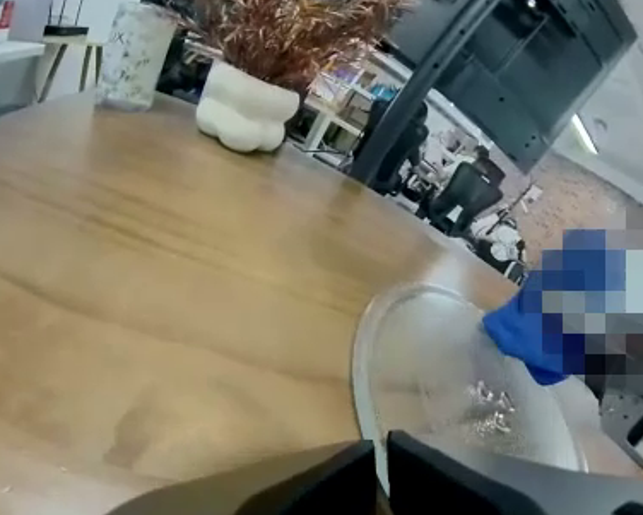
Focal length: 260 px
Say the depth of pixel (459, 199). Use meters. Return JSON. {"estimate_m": 2.204}
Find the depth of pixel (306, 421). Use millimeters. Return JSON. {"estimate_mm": 100}
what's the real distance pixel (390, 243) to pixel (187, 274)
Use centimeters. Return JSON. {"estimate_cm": 22.7}
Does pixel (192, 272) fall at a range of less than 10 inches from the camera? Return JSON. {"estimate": true}
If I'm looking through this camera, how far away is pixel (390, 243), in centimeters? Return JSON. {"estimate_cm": 30.3}
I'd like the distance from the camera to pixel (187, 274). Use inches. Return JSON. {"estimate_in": 5.4}
